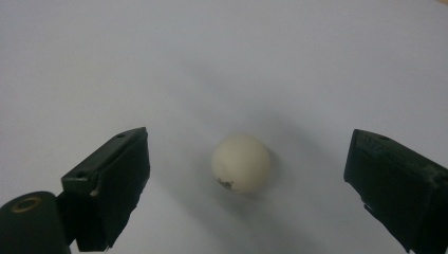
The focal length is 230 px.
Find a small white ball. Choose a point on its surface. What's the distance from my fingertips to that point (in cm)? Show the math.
Where the fingertips would meet: at (241, 140), depth ~ 11.2 cm
Small white ball: at (241, 161), depth ~ 14.2 cm
Forward = object depth - fingertip depth = 14.2 - 11.2 = 3.0 cm
Right of the fingertips ~ 0.2 cm
Down from the fingertips ~ 1.5 cm
Straight-line distance = sqrt(forward**2 + right**2 + down**2) = sqrt(3.0**2 + 0.2**2 + 1.5**2) = 3.4 cm
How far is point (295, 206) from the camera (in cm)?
16.9
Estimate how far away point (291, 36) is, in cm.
23.1
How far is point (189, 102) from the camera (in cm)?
20.1
